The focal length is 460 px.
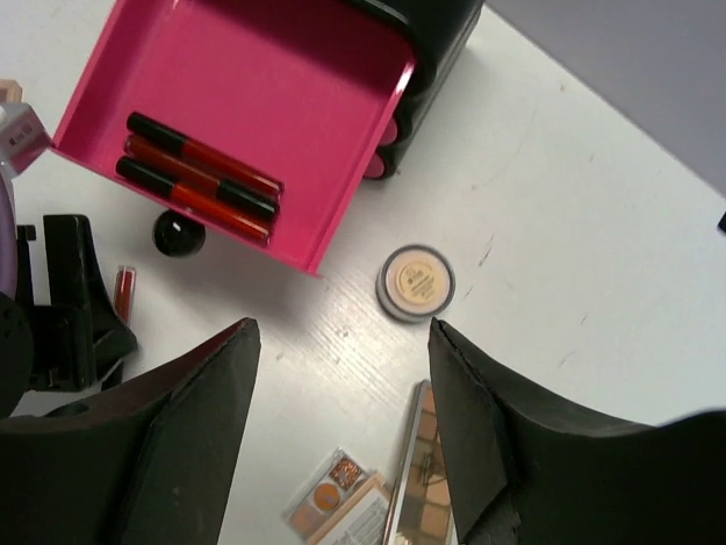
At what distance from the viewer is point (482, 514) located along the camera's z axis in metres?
0.087

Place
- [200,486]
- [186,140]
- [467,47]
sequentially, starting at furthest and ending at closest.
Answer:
1. [467,47]
2. [186,140]
3. [200,486]

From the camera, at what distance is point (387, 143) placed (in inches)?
13.21

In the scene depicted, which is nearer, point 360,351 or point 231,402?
point 231,402

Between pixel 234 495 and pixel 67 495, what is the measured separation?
1.041 feet

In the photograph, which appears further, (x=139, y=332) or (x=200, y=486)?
(x=139, y=332)

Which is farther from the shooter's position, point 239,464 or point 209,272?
point 209,272

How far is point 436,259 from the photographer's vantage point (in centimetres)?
37.7

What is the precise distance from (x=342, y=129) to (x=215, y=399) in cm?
21.7

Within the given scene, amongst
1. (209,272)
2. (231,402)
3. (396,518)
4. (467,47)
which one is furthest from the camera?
(467,47)

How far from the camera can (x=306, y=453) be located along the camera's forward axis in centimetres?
34.9

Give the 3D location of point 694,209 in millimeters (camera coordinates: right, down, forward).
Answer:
(334, -63, 454)

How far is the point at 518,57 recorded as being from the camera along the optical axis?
47.2 cm

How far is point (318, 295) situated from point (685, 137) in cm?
39.4

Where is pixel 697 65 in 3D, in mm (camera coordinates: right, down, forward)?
(291, -180, 394)

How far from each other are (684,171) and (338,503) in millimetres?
464

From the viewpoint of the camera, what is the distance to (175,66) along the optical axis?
285 millimetres

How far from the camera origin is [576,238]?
428mm

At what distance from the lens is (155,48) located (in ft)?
0.933

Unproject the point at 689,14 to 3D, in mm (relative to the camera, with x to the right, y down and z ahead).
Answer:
(266, -210, 370)

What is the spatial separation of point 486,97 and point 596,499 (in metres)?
0.460

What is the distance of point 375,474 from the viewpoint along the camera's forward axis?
1.089 ft

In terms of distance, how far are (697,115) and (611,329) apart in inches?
8.60
